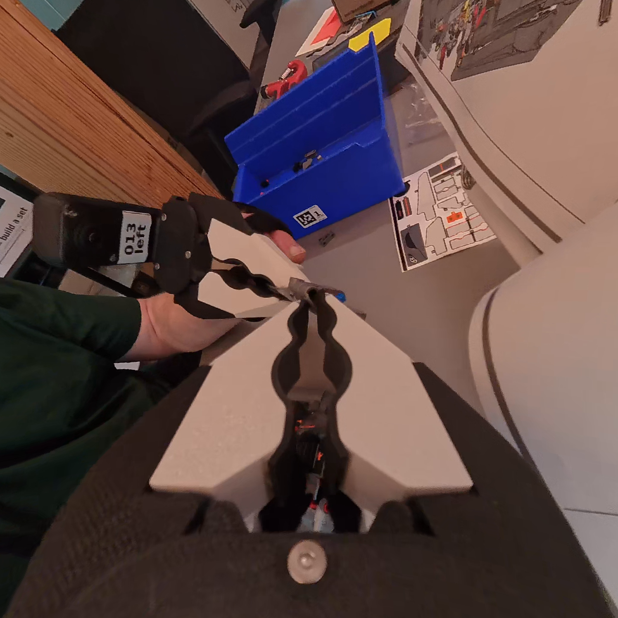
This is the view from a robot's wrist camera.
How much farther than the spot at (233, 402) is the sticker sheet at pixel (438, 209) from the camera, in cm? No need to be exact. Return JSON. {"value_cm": 32}
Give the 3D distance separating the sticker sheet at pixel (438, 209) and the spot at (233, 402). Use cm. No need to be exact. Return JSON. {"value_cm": 39}
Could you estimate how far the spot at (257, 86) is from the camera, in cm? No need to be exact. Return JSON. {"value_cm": 309}
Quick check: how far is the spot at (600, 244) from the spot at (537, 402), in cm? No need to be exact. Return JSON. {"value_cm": 4}
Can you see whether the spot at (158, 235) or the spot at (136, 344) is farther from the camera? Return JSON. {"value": "spot at (136, 344)"}
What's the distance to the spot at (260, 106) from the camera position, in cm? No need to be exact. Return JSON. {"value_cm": 80}
